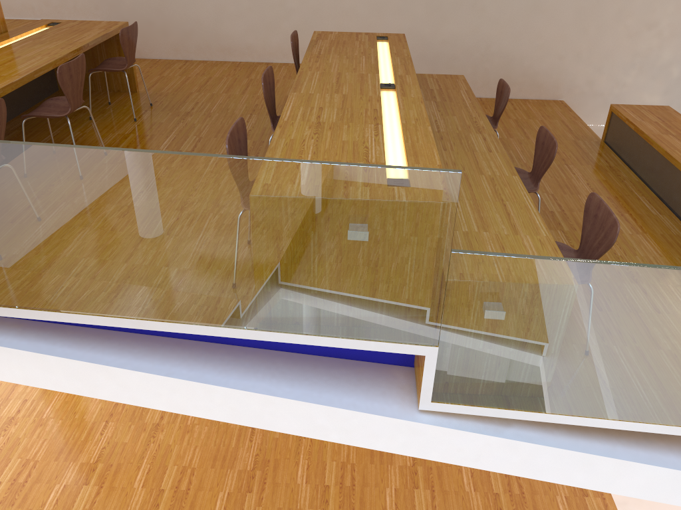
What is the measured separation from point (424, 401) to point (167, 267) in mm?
1232

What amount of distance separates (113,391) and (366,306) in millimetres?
1267

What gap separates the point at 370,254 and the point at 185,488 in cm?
375

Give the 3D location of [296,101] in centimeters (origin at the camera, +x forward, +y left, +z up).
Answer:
(322, 24, 84)

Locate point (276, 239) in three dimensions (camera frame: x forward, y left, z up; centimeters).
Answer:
(224, 24, 6)

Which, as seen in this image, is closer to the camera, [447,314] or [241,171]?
[241,171]

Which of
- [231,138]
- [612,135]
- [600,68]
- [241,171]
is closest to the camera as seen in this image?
[241,171]

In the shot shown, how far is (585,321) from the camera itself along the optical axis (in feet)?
7.45

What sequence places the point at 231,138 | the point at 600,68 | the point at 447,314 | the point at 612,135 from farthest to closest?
the point at 600,68 → the point at 612,135 → the point at 231,138 → the point at 447,314

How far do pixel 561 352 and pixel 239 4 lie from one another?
5.24m

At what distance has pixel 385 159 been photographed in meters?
2.55

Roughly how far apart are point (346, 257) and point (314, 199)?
0.27 metres

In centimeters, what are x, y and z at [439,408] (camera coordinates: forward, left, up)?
(259, -44, -68)

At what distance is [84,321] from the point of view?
257cm

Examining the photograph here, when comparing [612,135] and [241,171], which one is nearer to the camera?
[241,171]

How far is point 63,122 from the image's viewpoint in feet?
15.3

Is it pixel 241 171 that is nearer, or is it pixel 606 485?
pixel 241 171

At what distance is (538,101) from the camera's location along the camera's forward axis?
6483mm

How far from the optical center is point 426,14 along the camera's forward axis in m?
6.16

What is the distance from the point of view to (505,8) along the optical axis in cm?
610

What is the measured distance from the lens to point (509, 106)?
631 centimetres

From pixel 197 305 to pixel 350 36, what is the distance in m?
3.11

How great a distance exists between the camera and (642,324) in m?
2.25
